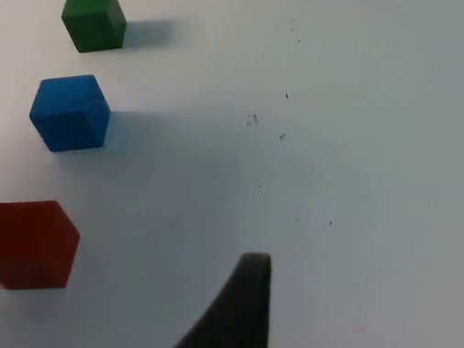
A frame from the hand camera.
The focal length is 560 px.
If a loop walks image rows from top to bottom, which of the blue cube at (x=70, y=111) or the green cube at (x=93, y=16) does it hit first?
Answer:
the green cube
Rotate the picture 90 degrees clockwise: which edge, bottom or top, is the green cube at (x=93, y=16) now closer to?
Answer:
top
Taking image rows numbered from the top, is the row of the green cube at (x=93, y=16) minus the row of the blue cube at (x=70, y=111) negative or positive?
Answer:
negative
